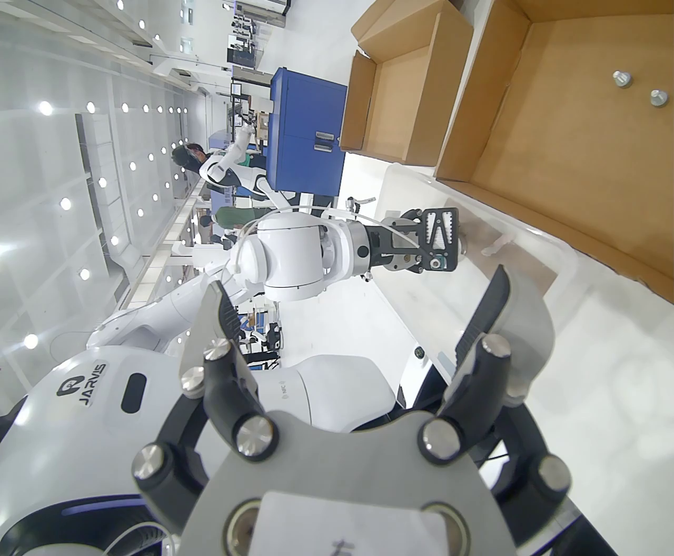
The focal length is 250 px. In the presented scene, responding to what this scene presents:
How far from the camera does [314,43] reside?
3176 millimetres

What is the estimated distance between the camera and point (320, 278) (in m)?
0.315

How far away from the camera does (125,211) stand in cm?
480.5

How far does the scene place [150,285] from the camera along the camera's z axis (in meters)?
5.214

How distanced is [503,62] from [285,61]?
5.660 metres

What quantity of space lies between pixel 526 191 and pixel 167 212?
25.388ft

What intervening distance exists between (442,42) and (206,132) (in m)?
7.595

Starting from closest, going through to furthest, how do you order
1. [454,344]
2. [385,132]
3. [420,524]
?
[420,524]
[454,344]
[385,132]

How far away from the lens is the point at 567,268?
26.3cm

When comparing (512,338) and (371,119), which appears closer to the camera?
(512,338)

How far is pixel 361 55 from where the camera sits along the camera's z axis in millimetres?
586

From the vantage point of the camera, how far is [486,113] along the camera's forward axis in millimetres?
322

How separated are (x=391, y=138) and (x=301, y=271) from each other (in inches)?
16.21

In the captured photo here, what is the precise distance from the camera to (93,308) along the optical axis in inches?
157.05

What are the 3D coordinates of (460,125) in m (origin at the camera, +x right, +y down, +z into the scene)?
(0.148, -0.178, 0.320)

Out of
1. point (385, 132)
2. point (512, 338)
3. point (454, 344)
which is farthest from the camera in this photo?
point (385, 132)

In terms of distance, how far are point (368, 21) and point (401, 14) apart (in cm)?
18.4

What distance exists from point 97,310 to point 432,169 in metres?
5.847

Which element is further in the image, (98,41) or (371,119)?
(98,41)

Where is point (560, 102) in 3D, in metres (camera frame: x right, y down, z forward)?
(0.234, -0.177, 0.262)

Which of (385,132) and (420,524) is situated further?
(385,132)

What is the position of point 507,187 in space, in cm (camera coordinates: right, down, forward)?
(20.7, -9.8, 31.9)

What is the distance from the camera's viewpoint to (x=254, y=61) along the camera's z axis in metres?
5.067
